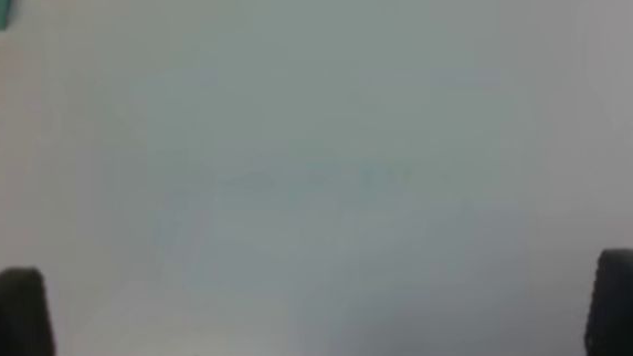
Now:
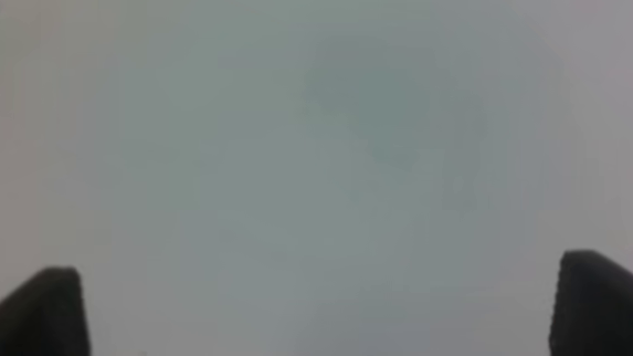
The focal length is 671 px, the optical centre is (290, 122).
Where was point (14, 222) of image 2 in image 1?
[57, 223]
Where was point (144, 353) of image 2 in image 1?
out of view
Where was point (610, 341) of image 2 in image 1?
on the gripper
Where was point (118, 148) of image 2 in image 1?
[158, 143]
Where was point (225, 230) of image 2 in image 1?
[270, 239]
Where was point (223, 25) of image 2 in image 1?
out of view
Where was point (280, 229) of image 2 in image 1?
[326, 240]
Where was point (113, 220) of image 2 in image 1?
[155, 224]
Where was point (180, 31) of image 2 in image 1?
[220, 5]
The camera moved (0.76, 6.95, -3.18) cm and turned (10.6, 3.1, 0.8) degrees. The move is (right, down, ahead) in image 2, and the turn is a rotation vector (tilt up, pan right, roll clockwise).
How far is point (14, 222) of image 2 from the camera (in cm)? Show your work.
In image 1: (57, 223)
Lens distortion: small
Corrected for the turn = (57, 223) rotated by (-10.6, -3.1, -0.8) degrees = (5, 363)
Parallax in y = 363 - 222 = 141 px
Pixels from centre = 363 - 122 = 241 px
Depth = (focal length * move down - pixels from centre * move ahead) / parallax = (671 * 6.95 - 241 * (-3.18)) / 141 = (4663.45 - (-766.38)) / 141 = 5429.83 / 141 = 38.5 cm
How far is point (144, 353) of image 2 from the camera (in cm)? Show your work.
In image 1: out of view, so can't triangulate
Depth by eye ≈ 34.1 cm
